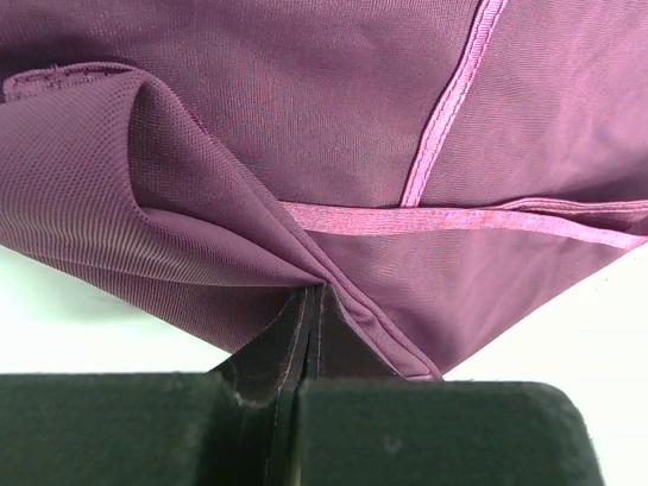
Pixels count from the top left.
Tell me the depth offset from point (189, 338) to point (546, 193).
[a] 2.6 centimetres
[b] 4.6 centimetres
[b]
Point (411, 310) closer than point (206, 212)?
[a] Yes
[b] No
[b]
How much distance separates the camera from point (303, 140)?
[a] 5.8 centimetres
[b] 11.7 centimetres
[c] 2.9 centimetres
[b]
